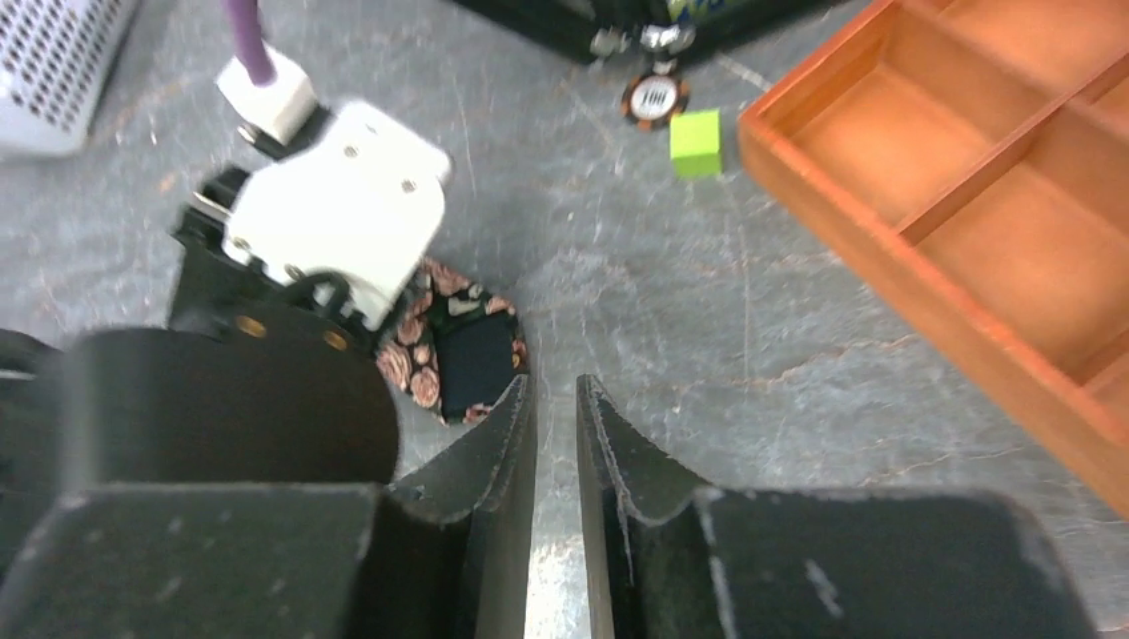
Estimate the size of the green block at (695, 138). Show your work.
True size ≈ 3.3 cm
Opposite edges: (694, 112), (697, 176)
Apparent size = √((697 - 694)² + (176 - 112)²) = 64 px
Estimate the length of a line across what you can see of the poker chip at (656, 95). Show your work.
True size ≈ 3.7 cm
Opposite edges: (641, 128), (667, 74)
Apparent size = √((667 - 641)² + (128 - 74)²) = 60 px
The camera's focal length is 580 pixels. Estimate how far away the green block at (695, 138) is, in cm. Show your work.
Distance from the camera = focal length × true size / apparent size = 580 × 3.3 / 64 = 29.9 cm
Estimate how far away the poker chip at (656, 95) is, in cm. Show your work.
Distance from the camera = focal length × true size / apparent size = 580 × 3.7 / 60 = 35.8 cm
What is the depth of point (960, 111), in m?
0.275
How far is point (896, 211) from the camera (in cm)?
27.8
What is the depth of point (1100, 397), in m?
0.230
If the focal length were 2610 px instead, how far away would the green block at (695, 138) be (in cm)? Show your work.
Distance from the camera = focal length × true size / apparent size = 2610 × 3.3 / 64 = 134.6 cm
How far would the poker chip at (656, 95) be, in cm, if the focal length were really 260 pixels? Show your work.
Distance from the camera = focal length × true size / apparent size = 260 × 3.7 / 60 = 16.0 cm
